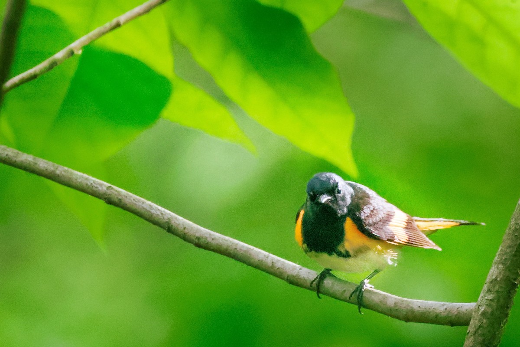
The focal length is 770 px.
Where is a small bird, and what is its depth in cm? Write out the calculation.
Position in the image: (357, 230)
Endpoints: (296, 220), (482, 224)
Size in pixels = √((482 - 296)² + (224 - 220)²) = 186 px
Real size ≈ 8.6 cm
Distance from the camera = focal length × real size / size in pixels = 770 × 8.6 / 186 = 35.6 cm
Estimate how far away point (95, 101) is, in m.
0.283
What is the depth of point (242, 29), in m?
0.268
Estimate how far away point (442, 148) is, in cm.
45.2
